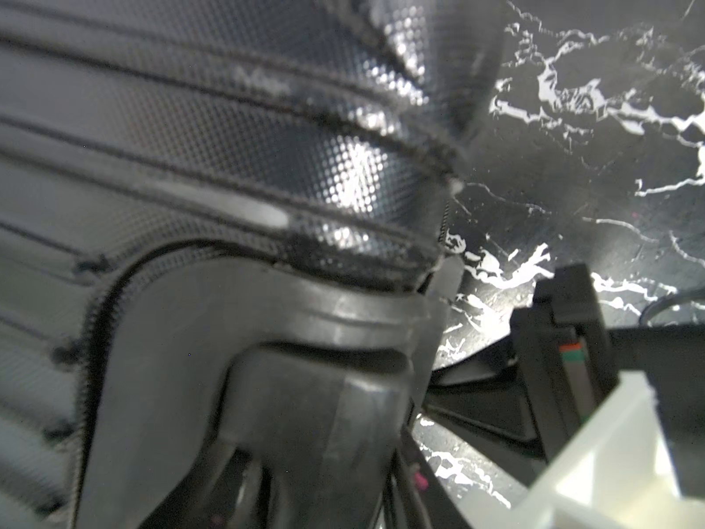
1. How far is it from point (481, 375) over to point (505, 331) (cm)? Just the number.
10.5
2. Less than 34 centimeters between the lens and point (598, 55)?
Yes
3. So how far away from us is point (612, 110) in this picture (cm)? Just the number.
24.0
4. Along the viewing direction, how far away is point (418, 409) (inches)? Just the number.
4.9
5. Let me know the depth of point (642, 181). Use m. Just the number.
0.242
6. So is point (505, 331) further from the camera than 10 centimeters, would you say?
Yes
